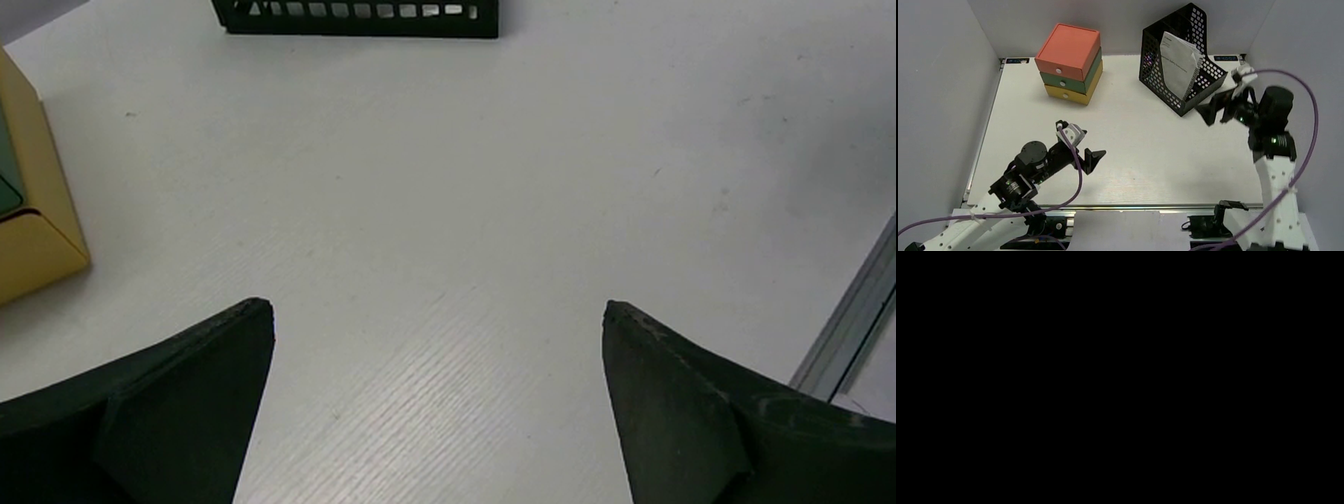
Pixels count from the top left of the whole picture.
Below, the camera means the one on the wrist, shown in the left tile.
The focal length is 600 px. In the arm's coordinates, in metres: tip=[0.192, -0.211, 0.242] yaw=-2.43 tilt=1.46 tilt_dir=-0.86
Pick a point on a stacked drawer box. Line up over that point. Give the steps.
Stacked drawer box: at (19, 202)
Going straight down, the gripper lands at: (444, 497)
Gap right in the picture ≈ -0.263 m
Gap up in the picture ≈ 0.151 m
Picture right, in the arm's axes = (cos(yaw), sin(yaw)) = (cos(-2.43), sin(-2.43)) = (-0.757, -0.653)
Picture up, in the arm's axes = (-sin(yaw), cos(yaw)) = (0.653, -0.757)
Move = gap right · picture right + gap up · picture up = -0.263 · (-0.757, -0.653) + 0.151 · (0.653, -0.757) = (0.298, 0.057) m
Target = tip + move = (0.192, -0.211) + (0.298, 0.057) = (0.490, -0.154) m
Distance to move = √(0.298² + 0.057²) = 0.303 m
Lined up to begin with (within 0.02 m)? 0.303 ≥ 0.02, so no
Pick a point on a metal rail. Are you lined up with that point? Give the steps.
Metal rail: at (879, 303)
Going straight down, the gripper lands at: (444, 497)
Gap right in the picture ≈ 0.298 m
Gap up in the picture ≈ 0.123 m
Picture right, in the arm's axes = (cos(yaw), sin(yaw)) = (cos(-2.43), sin(-2.43)) = (-0.757, -0.653)
Picture up, in the arm's axes = (-sin(yaw), cos(yaw)) = (0.653, -0.757)
Move = gap right · picture right + gap up · picture up = 0.298 · (-0.757, -0.653) + 0.123 · (0.653, -0.757) = (-0.145, -0.288) m
Target = tip + move = (0.192, -0.211) + (-0.145, -0.288) = (0.047, -0.499) m
Distance to move = √((-0.145)² + (-0.288)²) = 0.322 m
Lined up (within 0.02 m)? 0.322 ≥ 0.02, so no
